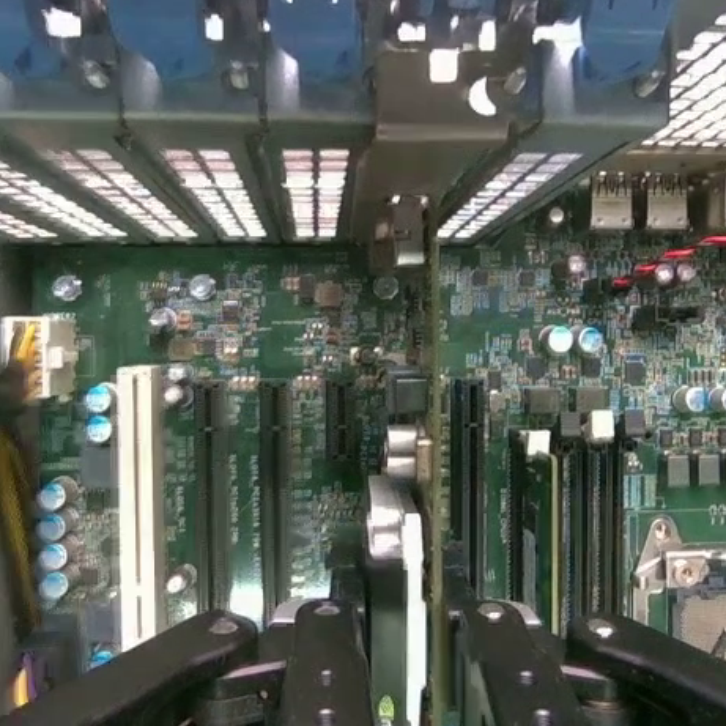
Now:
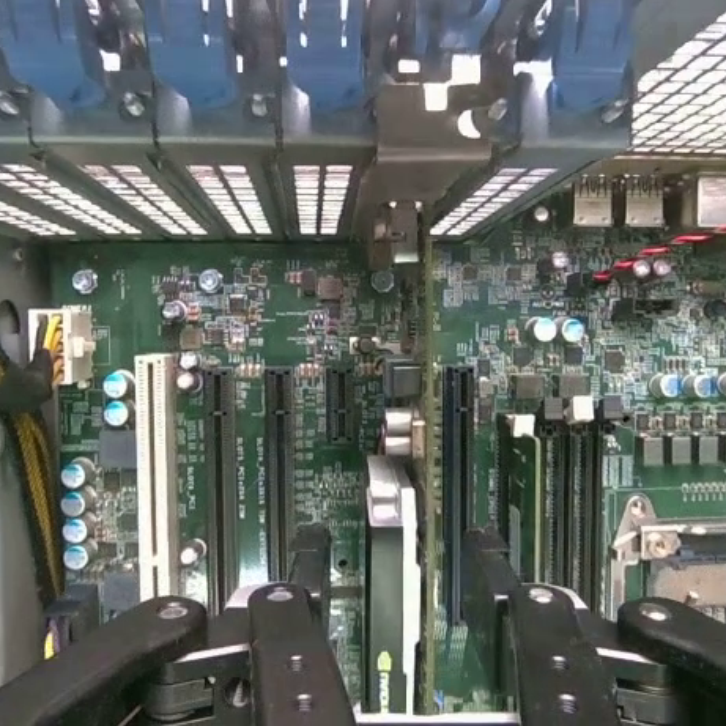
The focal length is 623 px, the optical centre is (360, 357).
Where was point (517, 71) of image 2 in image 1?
[537, 38]
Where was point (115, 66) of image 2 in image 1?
[75, 31]
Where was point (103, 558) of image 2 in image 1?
[85, 585]
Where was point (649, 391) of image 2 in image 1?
[673, 405]
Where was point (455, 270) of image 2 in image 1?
[464, 275]
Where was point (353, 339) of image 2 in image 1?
[354, 350]
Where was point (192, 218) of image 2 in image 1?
[179, 217]
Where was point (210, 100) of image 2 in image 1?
[181, 66]
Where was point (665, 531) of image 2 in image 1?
[692, 557]
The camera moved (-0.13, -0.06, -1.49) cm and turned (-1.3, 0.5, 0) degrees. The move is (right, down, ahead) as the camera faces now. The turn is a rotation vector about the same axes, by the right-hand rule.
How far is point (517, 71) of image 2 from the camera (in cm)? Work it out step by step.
In image 1: (537, 38)
Lens distortion: small
With the camera's turn undone = (537, 38) rotated by (1.3, -0.5, 0) degrees = (533, 21)
Parallax in y = 21 − 71 = -50 px
Pixels from centre = 21 − 357 = -336 px
Depth = (focal length × move down − pixels from centre × move ahead) / parallax = (623 × (-0.06) − (-336) × (-1.49)) / (-50) = (-37.38 − 500.64) / (-50) = -538.02 / (-50) = 10.8 cm
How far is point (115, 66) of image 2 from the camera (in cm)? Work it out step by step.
In image 1: (75, 31)
Lens distortion: small
With the camera's turn undone = (75, 31) rotated by (1.3, -0.5, 0) degrees = (65, 11)
Parallax in y = 11 − 66 = -55 px
Pixels from centre = 11 − 357 = -346 px
Depth = (focal length × move down − pixels from centre × move ahead) / parallax = (623 × (-0.06) − (-346) × (-1.49)) / (-55) = (-37.38 − 515.54) / (-55) = -552.92 / (-55) = 10.1 cm
